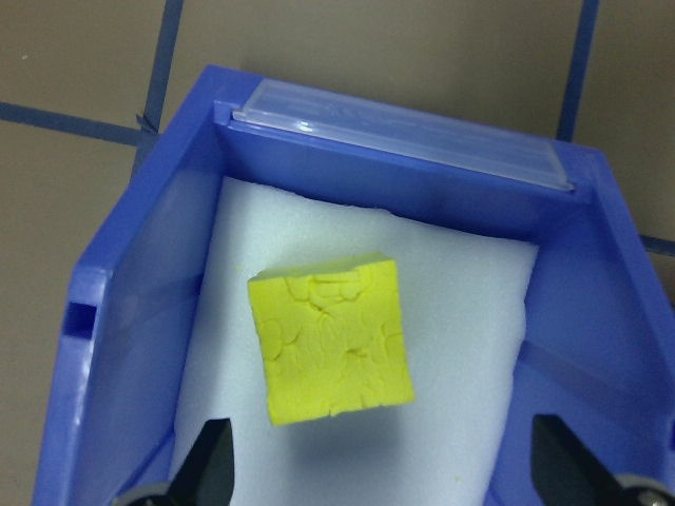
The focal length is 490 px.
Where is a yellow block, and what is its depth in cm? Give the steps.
Pixel: (327, 318)
Opposite edges: (261, 349), (401, 327)
Size in the image = sqrt((401 - 261)^2 + (349 - 327)^2) = 142 px
Physical size ≈ 5.6 cm
Distance = focal length * physical size / size in the image = 490 * 5.6 / 142 = 19.3 cm
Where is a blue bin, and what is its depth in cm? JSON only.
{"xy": [596, 358], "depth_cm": 19.7}
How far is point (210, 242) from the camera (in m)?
0.247
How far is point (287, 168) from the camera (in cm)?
23.5
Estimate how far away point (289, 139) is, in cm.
21.4
